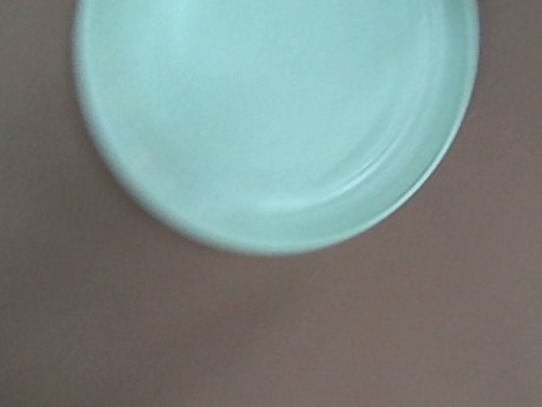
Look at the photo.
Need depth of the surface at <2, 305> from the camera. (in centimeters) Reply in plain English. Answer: From the lens, the surface at <2, 305> is about 37 cm away.
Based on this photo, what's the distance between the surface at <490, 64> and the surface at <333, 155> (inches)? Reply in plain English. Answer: distance from the surface at <490, 64> to the surface at <333, 155> is roughly 4 in
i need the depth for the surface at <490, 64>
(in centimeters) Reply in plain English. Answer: The camera sees the surface at <490, 64> at a depth of 38 cm.
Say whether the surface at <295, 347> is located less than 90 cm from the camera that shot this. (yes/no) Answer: Yes.
